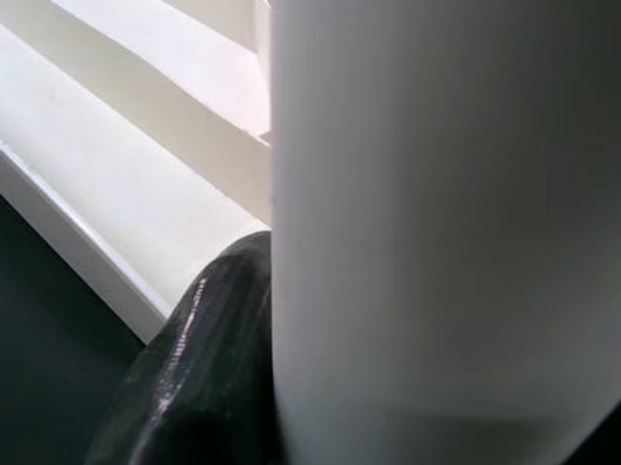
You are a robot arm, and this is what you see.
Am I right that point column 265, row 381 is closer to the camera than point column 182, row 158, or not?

Yes

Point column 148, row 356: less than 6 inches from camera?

Yes

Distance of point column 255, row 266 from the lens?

2.8 inches

